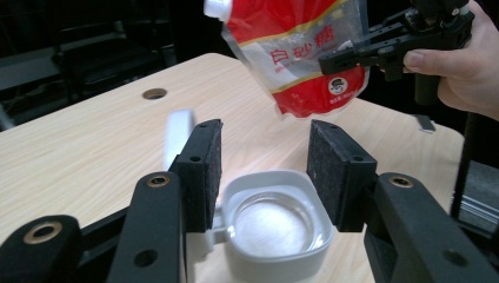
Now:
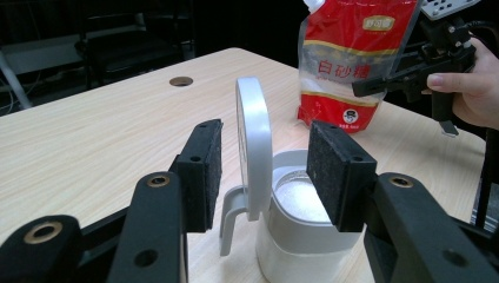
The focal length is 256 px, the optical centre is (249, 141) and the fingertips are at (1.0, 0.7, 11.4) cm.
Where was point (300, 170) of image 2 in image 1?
[263, 192]
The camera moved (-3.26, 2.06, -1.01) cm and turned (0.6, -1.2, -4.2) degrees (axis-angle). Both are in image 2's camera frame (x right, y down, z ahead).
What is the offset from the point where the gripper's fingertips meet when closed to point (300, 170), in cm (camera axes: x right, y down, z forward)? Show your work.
In image 1: (263, 192)
Lens distortion: small
Without the rotation = (263, 192) rotated by (-0.6, 1.2, 4.2) degrees = (265, 196)
Shift in x = 265 − 300 = -35 px
Pixels from centre = 265 − 249 = 16 px
Depth = (focal length × move right − pixels from centre × move ahead) / shift = (256 × (-3.26) − 16 × (-1.01)) / (-35) = (-834.56 − (-16.16)) / (-35) = -818.4 / (-35) = 23.4 cm
Right of the camera = (x − centre x) × depth / focal length = (300 − 249) × 23.4 / 256 = 4.7 cm
Down from the camera = (y − centre y) × depth / focal length = (170 − 141) × 23.4 / 256 = 2.7 cm
Offset = (right, down, depth) − fingertips = (4.7, 2.7, 23.4) − (1.0, 0.7, 11.4) = (3.7, 2.0, 12.0) cm
If I closed now, would that point be between the fingertips? no
